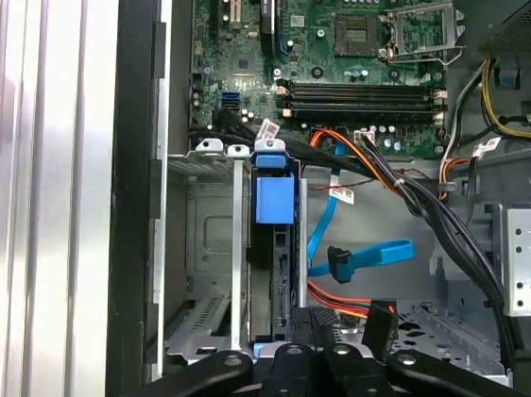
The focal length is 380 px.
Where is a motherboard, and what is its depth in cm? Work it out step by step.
Position in the image: (313, 40)
Endpoints: (193, 52), (443, 54)
Span in pixels = sqrt((443 - 193)**2 + (54 - 52)**2) = 250 px
True span ~ 23.7 cm
Depth = focal length * true span / span in pixels = 380 * 23.7 / 250 = 36.0 cm
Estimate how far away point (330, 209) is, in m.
0.300
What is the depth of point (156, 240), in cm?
19.9
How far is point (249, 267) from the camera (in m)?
0.214
